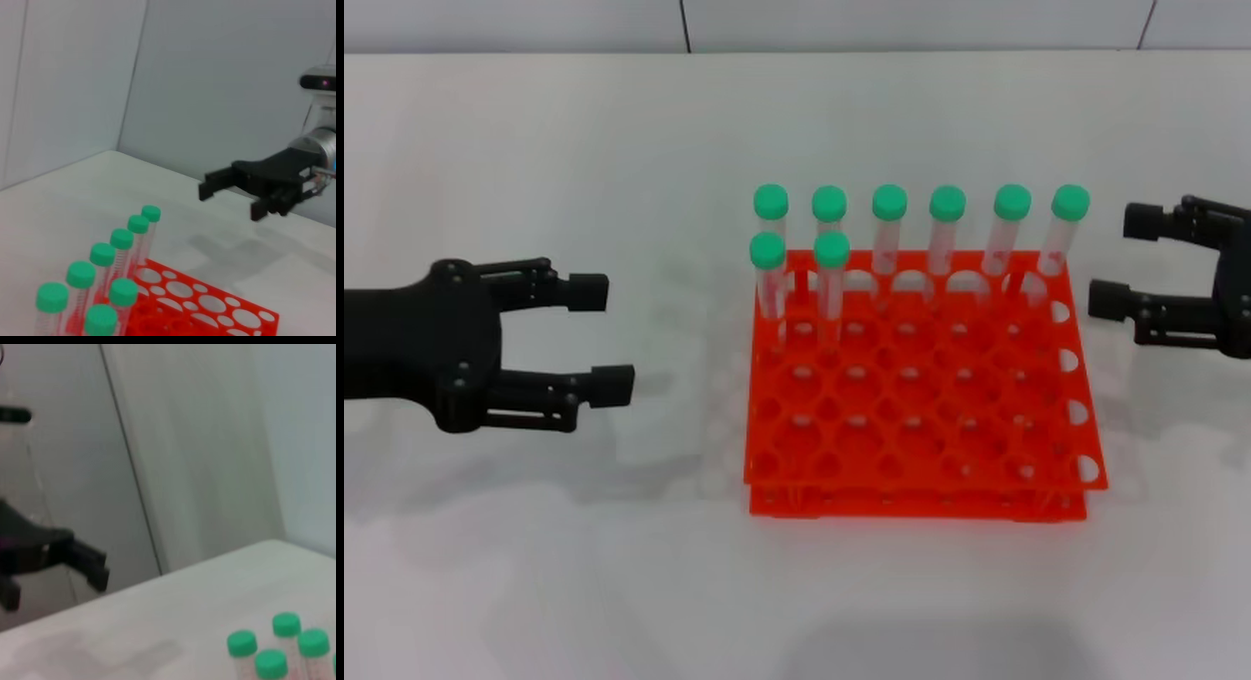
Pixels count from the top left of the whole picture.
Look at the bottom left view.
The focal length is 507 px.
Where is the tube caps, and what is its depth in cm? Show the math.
Position in the image: (301, 649)
Edges: (298, 646), (329, 641)
Size in the image = sqrt((329 - 298)**2 + (646 - 641)**2) = 31 px
Real size ~ 2.3 cm
Depth = focal length * real size / size in the image = 507 * 2.3 / 31 = 37.6 cm
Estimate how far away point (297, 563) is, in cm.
80.7
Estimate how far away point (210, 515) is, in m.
1.415
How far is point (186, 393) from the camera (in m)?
1.340
